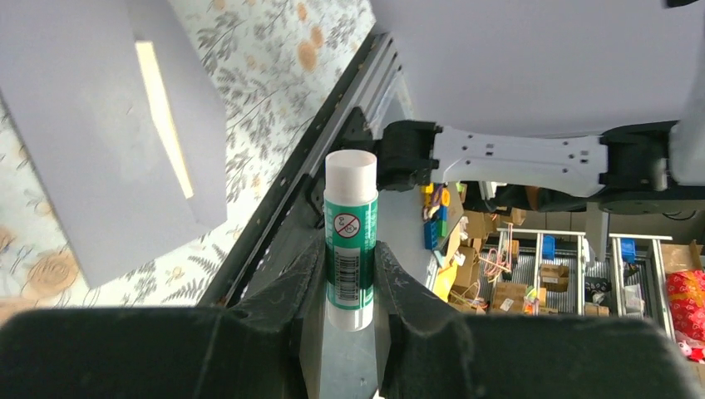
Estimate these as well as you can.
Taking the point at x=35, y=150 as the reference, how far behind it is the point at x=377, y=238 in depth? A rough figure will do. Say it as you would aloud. Forty-three centimetres.
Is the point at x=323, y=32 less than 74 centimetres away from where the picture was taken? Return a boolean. True
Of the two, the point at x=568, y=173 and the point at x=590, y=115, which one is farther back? The point at x=590, y=115.
